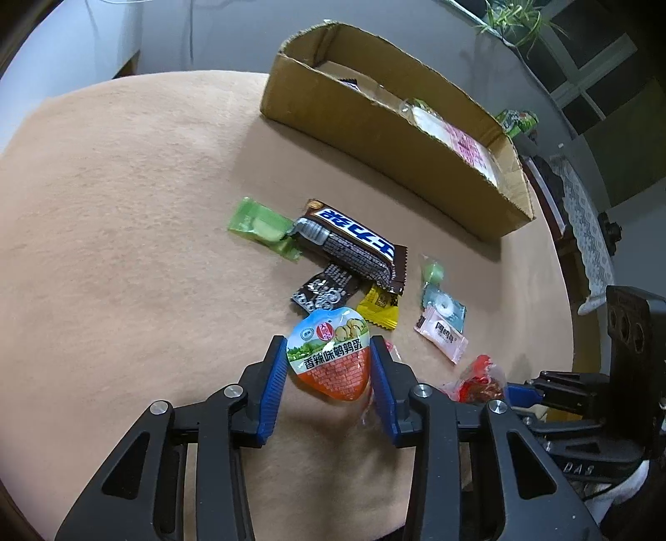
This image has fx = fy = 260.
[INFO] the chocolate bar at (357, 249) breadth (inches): 1.1
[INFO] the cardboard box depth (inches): 4.9
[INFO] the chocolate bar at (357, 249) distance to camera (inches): 5.5
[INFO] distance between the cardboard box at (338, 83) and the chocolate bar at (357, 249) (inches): 4.2
